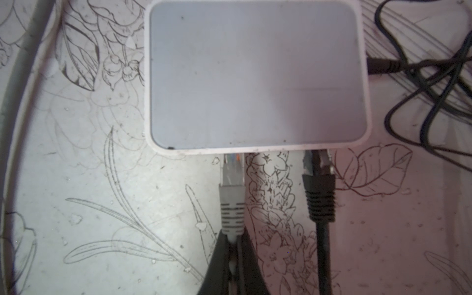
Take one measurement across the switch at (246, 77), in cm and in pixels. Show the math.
Physical span ≈ 10.9 cm
Opposite edges: (145, 77), (367, 77)
Span in the image = 367 − 145 = 222 px
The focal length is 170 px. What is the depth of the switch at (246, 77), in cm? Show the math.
Distance from the camera = focal length × physical span ÷ span in the image = 170 × 10.9 ÷ 222 = 8.3 cm
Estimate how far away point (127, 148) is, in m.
0.100
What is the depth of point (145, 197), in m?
0.099
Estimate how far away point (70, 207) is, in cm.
9.9
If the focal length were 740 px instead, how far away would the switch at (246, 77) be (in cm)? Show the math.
Distance from the camera = focal length × physical span ÷ span in the image = 740 × 10.9 ÷ 222 = 36.3 cm
